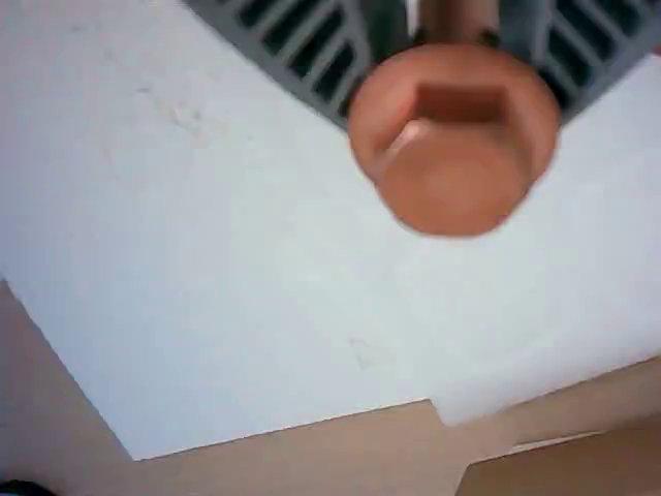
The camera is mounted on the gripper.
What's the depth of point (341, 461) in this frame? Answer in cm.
26.8 cm
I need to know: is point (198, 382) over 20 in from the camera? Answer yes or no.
no
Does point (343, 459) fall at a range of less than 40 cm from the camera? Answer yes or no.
yes
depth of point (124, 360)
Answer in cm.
25.2 cm
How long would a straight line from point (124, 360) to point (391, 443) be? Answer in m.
0.161 m
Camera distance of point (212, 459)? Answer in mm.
247 mm
